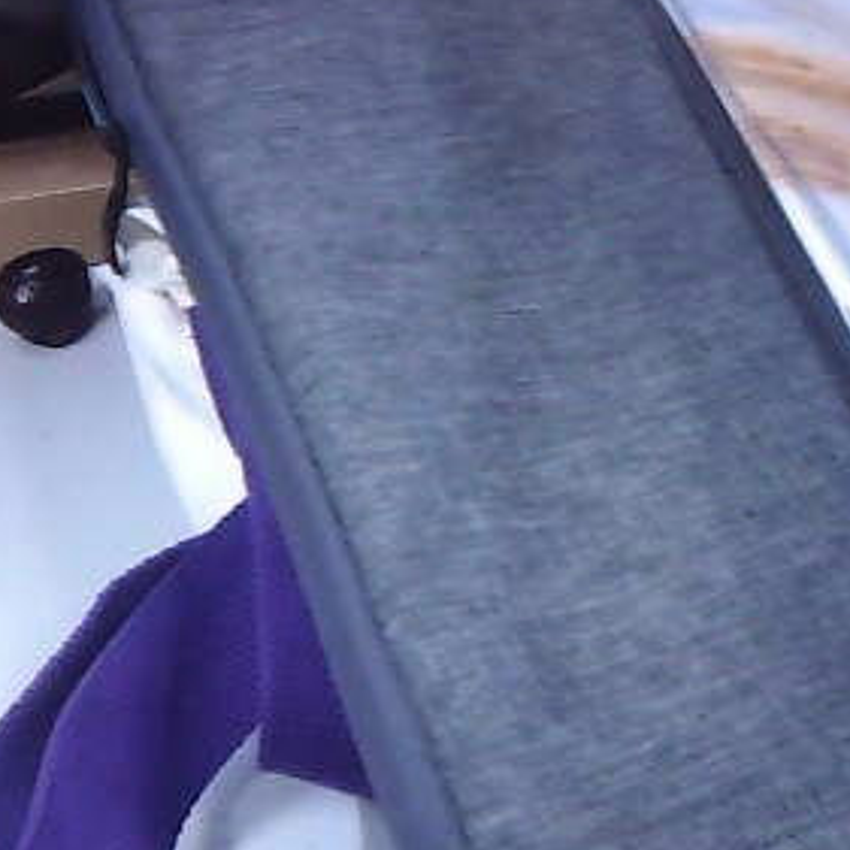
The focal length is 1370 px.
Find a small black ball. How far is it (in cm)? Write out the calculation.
Pixel: (43, 291)
Opposite edges: (42, 249), (42, 343)
Size in pixels = 343 - 249 = 94 px
Real size ≈ 2.8 cm
Distance from the camera = focal length × real size / size in pixels = 1370 × 2.8 / 94 = 40.8 cm
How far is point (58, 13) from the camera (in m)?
0.445
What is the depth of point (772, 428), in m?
0.217
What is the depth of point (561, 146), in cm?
28.1
